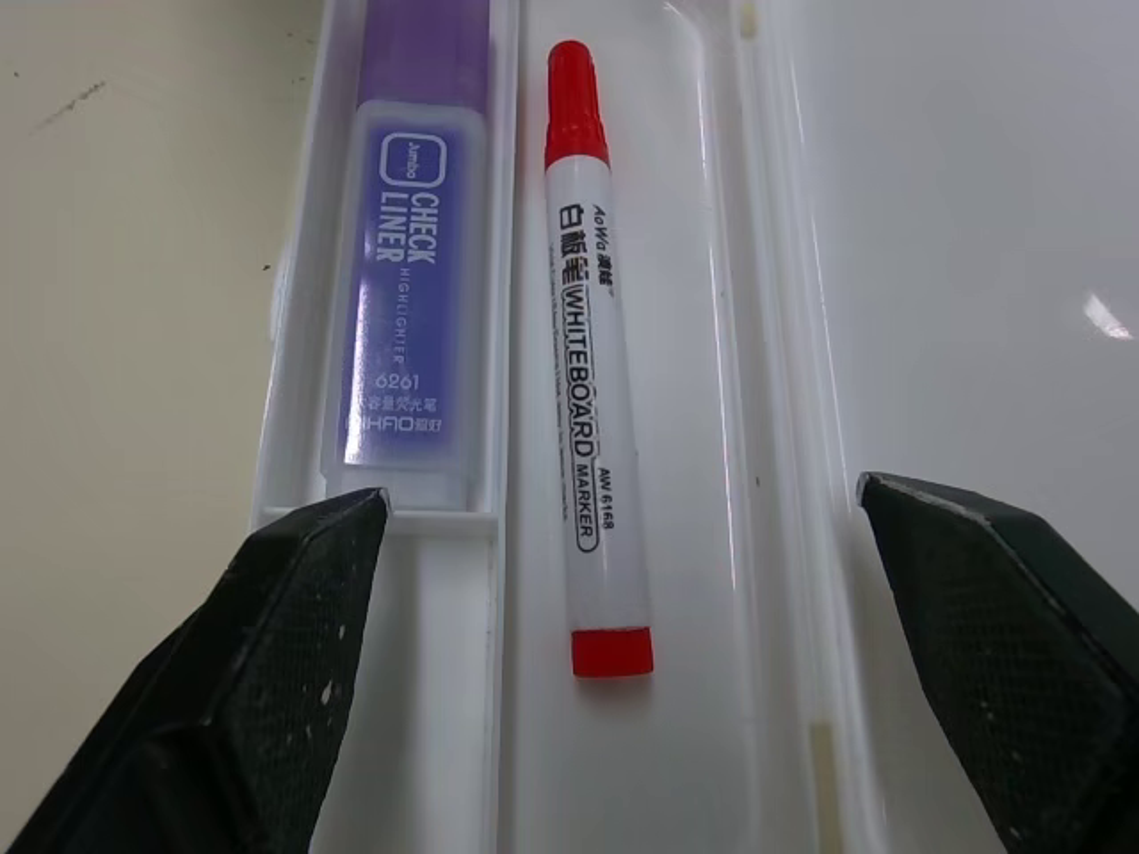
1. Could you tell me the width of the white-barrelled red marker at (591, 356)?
1.3 centimetres.
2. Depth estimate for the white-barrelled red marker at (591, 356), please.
12.6 centimetres.
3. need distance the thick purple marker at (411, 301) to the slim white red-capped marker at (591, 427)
3.8 centimetres.
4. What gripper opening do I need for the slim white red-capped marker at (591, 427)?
1.3 centimetres.
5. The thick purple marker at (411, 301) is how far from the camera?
12.2 centimetres.
